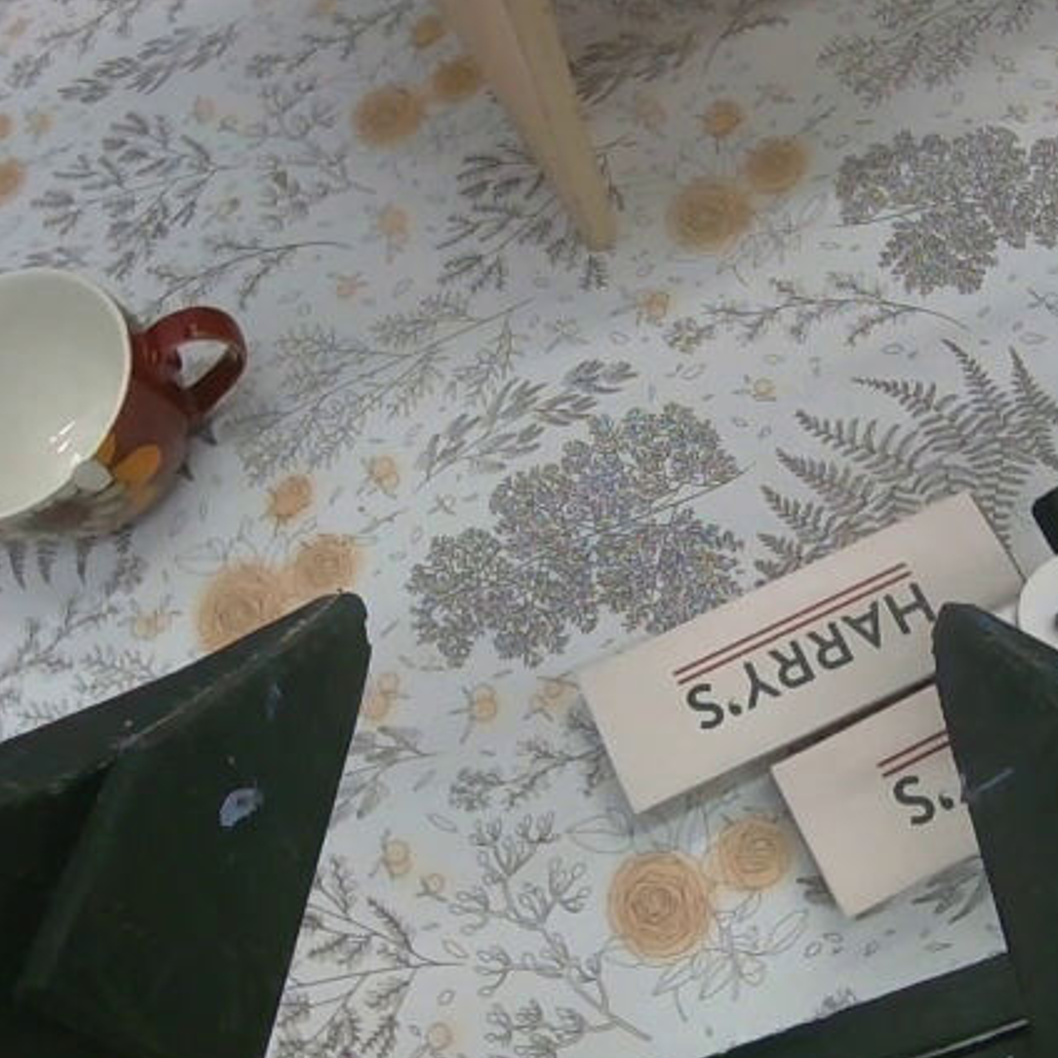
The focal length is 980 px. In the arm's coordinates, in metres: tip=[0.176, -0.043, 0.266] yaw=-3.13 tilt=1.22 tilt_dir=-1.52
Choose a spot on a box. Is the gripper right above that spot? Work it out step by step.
Box: pixel (829, 642)
Going straight down, the gripper lands at: (719, 753)
Offset right in the picture ≈ 0.041 m
Offset up in the picture ≈ 0.040 m
Picture right, in the arm's axes = (cos(yaw), sin(yaw)) = (cos(-3.13), sin(-3.13)) = (-1.000, -0.012)
Picture up, in the arm's axes = (-sin(yaw), cos(yaw)) = (0.012, -1.000)
Move = offset right * picture right + offset up * picture up = 0.041 * (-1.000, -0.012) + 0.040 * (0.012, -1.000) = (-0.041, -0.040) m
New position = tip + move = (0.176, -0.043) + (-0.041, -0.040) = (0.135, -0.083) m
Length of the move = sqrt((-0.041)^2 + (-0.040)^2) = 0.057 m
Lined up (within 0.02 m)? 0.057 >= 0.02, so no
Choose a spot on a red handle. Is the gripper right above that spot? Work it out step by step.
Red handle: pixel (190, 325)
Going straight down, the gripper lands at: (719, 753)
Offset right in the picture ≈ -0.210 m
Offset up in the picture ≈ 0.166 m
Picture right, in the arm's axes = (cos(yaw), sin(yaw)) = (cos(-3.13), sin(-3.13)) = (-1.000, -0.012)
Picture up, in the arm's axes = (-sin(yaw), cos(yaw)) = (0.012, -1.000)
Move = offset right * picture right + offset up * picture up = -0.210 * (-1.000, -0.012) + 0.166 * (0.012, -1.000) = (0.212, -0.163) m
New position = tip + move = (0.176, -0.043) + (0.212, -0.163) = (0.388, -0.206) m
Length of the move = sqrt(0.212^2 + (-0.163)^2) = 0.267 m
Lined up (within 0.02 m)? 0.267 >= 0.02, so no
